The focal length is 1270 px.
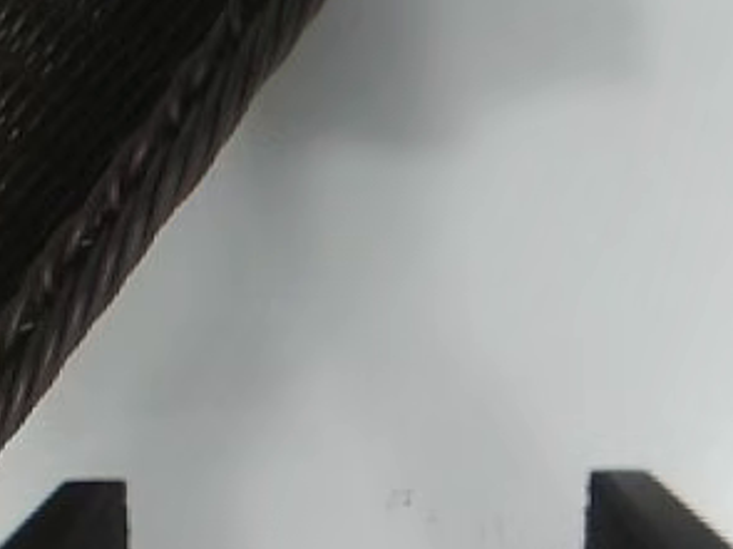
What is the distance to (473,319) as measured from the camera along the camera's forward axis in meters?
0.326

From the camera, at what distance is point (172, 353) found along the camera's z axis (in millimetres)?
349

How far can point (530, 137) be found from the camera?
317 mm

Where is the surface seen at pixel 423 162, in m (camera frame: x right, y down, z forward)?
(0.014, -0.028, 0.324)

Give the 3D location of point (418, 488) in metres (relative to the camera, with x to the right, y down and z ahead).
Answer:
(0.013, 0.055, 0.335)

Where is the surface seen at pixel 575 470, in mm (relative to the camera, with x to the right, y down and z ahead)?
(52, 49, 326)

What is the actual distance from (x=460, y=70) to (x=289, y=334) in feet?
0.267

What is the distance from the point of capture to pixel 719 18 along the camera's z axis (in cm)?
30.3

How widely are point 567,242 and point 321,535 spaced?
10.1 cm

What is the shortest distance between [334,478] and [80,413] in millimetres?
74

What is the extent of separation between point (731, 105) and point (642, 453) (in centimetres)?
8.7

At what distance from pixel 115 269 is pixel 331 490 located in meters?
0.127

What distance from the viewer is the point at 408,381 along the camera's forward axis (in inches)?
13.08

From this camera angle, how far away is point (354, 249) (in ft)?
1.087

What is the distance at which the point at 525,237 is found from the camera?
320mm

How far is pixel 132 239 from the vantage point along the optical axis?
0.231 metres

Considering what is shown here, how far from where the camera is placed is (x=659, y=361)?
318 mm

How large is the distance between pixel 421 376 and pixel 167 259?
7.5 centimetres
